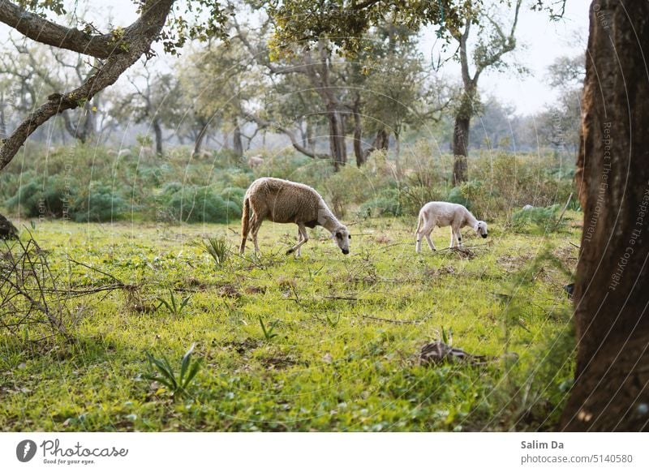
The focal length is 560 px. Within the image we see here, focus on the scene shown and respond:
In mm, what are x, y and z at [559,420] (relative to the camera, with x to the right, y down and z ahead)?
(1757, 1381, 4160)

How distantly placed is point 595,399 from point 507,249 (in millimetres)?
6235

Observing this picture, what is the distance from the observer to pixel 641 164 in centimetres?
423

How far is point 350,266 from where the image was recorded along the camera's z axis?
353 inches

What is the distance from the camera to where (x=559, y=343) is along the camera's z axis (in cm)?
463

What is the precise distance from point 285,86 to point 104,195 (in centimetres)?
1065

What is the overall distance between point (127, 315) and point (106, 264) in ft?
10.5

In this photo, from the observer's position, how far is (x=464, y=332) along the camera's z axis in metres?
5.80

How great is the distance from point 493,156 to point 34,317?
11.9m

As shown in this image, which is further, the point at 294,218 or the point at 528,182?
the point at 528,182

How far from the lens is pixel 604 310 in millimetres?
4250

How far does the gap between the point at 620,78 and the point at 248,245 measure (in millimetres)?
8511

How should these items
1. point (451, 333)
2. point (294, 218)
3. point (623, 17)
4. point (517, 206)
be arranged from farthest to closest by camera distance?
point (517, 206)
point (294, 218)
point (451, 333)
point (623, 17)

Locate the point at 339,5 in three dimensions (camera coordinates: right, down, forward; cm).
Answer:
(21, -330, 795)

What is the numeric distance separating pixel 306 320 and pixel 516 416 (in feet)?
9.13

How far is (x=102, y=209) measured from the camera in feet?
59.9

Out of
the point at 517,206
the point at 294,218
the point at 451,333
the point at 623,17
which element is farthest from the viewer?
the point at 517,206

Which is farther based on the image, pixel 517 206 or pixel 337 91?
pixel 337 91

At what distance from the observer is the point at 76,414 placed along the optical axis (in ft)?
15.1

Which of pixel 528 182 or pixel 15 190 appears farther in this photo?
pixel 15 190

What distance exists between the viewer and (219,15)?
26.5ft

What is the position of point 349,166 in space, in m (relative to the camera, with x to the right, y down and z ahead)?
(0.75, -2.10, 16.86)

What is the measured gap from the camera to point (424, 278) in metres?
7.83
